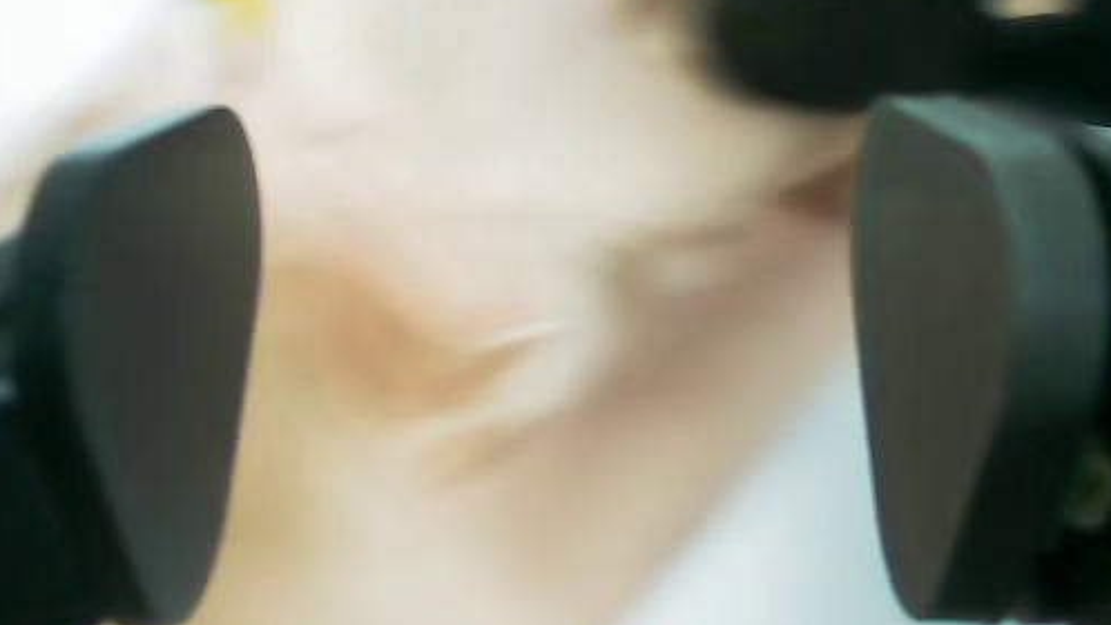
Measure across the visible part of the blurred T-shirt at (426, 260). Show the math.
Real size ≈ 14.4 cm
Opposite edges: (150, 48), (723, 488)
Size in the image = √((723 - 150)² + (488 - 48)²) = 722 px
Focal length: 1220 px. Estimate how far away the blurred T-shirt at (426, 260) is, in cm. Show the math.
Distance from the camera = focal length × real size / size in the image = 1220 × 14.4 / 722 = 24.3 cm
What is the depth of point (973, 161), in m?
0.084
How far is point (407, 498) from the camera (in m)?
0.235
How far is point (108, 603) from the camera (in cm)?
9.0
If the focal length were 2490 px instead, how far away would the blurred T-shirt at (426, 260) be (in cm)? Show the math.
Distance from the camera = focal length × real size / size in the image = 2490 × 14.4 / 722 = 49.7 cm
